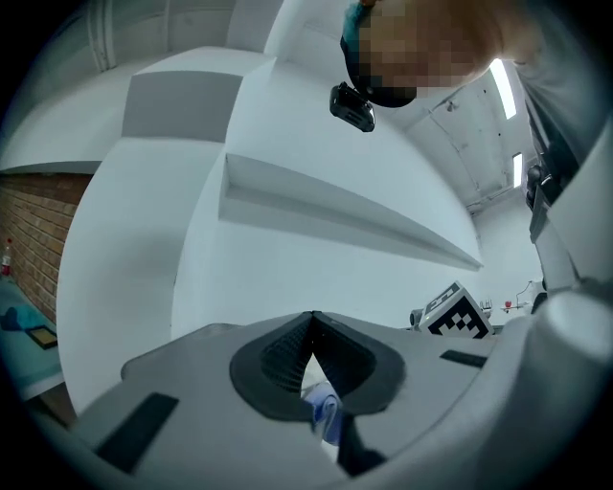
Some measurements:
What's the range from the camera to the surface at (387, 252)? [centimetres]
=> 73.6 centimetres.
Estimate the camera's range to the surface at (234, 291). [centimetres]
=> 40.2 centimetres.
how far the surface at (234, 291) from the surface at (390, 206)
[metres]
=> 0.705 metres.
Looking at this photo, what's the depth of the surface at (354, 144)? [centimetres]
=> 63.9 centimetres.
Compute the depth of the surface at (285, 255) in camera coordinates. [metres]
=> 0.503 metres.
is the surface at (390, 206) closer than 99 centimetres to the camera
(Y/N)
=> Y.
